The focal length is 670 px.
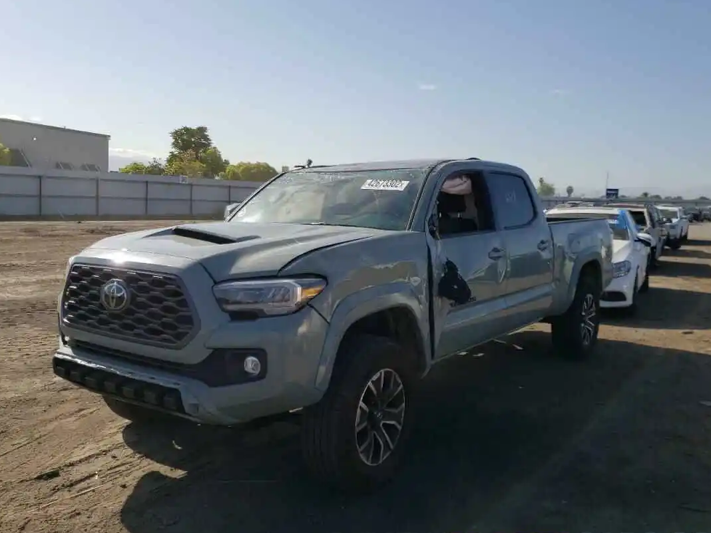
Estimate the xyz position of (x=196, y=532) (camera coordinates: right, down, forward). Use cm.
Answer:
(-84, 140, 352)

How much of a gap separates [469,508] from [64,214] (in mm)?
39063

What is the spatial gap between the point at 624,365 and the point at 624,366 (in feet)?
0.10

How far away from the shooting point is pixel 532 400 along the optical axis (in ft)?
19.5

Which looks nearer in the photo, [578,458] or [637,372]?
[578,458]

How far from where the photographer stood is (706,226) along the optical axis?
54.4 metres

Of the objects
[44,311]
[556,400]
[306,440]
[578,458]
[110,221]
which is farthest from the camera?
[110,221]

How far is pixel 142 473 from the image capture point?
13.8ft

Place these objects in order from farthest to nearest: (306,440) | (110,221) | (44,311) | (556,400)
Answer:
1. (110,221)
2. (44,311)
3. (556,400)
4. (306,440)

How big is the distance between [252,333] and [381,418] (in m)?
1.12

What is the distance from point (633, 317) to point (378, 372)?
7.71 meters

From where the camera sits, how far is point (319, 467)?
3.74 metres

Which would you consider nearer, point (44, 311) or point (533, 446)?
point (533, 446)

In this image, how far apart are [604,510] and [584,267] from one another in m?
3.93

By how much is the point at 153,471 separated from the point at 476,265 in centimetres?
269

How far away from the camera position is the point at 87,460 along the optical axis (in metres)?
4.36

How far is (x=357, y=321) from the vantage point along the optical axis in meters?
4.02

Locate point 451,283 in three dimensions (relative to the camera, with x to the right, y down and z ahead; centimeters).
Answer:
(67, 12, 470)

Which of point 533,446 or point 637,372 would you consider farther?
point 637,372

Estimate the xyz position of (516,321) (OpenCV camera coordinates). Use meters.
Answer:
(1.39, 0.48, 5.82)

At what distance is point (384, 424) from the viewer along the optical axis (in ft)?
13.4

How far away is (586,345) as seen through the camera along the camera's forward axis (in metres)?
7.46

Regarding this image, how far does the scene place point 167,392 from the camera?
3367 millimetres
